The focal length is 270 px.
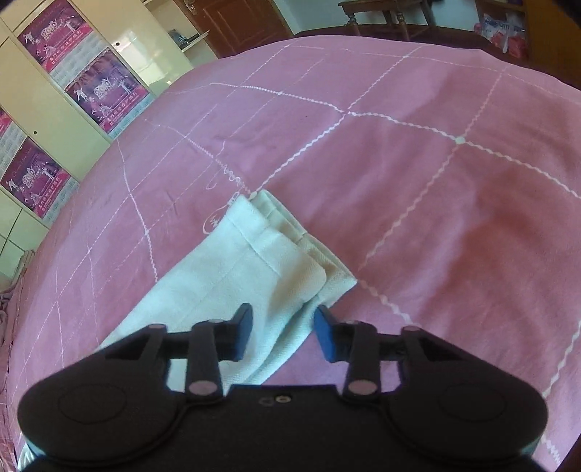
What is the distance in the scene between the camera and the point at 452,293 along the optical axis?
133 mm

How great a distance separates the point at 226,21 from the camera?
1.67 meters

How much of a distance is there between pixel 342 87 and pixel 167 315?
32.6cm

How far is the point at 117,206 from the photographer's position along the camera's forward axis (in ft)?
1.41

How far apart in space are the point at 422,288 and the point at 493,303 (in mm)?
46

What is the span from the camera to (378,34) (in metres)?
1.26

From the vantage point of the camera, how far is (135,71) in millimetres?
1247

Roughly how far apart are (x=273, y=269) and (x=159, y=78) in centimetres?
183.2

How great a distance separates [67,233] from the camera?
0.59 meters

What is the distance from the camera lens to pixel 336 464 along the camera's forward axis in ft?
0.12

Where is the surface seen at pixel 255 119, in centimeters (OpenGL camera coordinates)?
(-4.0, 17.9, -34.2)

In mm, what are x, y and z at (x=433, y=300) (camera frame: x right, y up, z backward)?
(85, -30, -138)

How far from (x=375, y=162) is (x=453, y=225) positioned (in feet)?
0.29

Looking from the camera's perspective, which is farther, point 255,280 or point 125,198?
point 125,198

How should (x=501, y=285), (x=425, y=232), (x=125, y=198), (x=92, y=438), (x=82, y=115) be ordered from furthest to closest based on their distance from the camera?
(x=82, y=115), (x=125, y=198), (x=425, y=232), (x=501, y=285), (x=92, y=438)

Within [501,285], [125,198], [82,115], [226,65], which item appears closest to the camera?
[501,285]

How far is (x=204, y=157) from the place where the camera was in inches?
13.71

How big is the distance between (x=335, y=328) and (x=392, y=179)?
0.14 meters

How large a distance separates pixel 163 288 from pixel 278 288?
0.10 meters

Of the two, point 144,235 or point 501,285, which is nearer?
point 501,285

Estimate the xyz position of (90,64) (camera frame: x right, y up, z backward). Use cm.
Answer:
(-119.0, 113.1, -104.0)

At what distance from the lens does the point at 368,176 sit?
0.686 ft

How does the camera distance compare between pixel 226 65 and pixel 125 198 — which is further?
pixel 226 65
